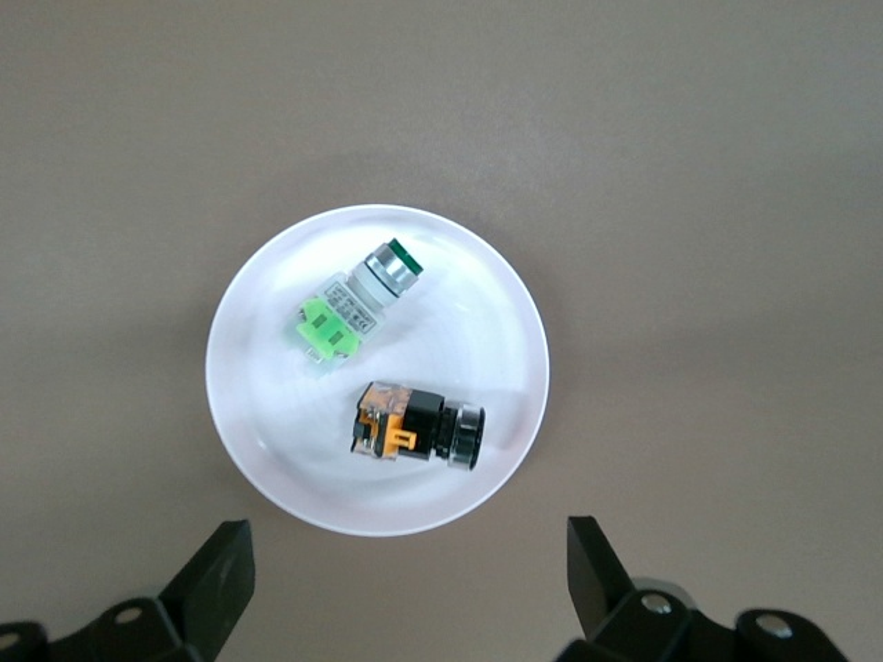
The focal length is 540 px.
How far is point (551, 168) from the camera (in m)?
0.291
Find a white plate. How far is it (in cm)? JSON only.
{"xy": [464, 337], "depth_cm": 30.4}
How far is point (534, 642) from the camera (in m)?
0.343
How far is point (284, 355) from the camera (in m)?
0.300
